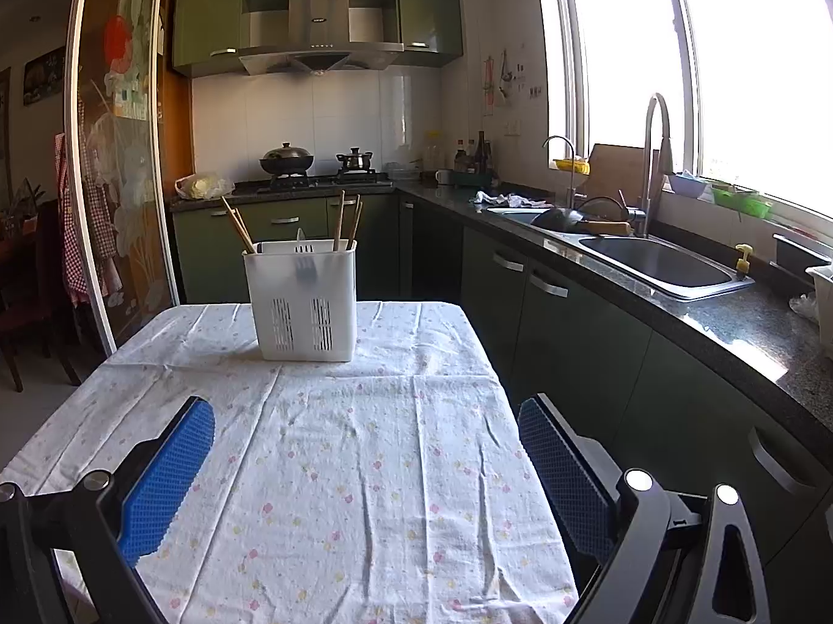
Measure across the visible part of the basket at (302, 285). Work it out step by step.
Physical size ≈ 13.9 cm
Edges: (250, 300), (355, 300)
Apparent size = 355 - 250 = 105 px
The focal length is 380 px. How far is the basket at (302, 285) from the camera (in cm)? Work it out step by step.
Depth = focal length · physical size / apparent size = 380 · 13.9 / 105 = 50.3 cm
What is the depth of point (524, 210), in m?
1.19
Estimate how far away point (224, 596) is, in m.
0.20
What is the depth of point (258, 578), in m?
0.22
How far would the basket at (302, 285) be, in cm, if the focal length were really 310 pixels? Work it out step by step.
Depth = focal length · physical size / apparent size = 310 · 13.9 / 105 = 41.0 cm
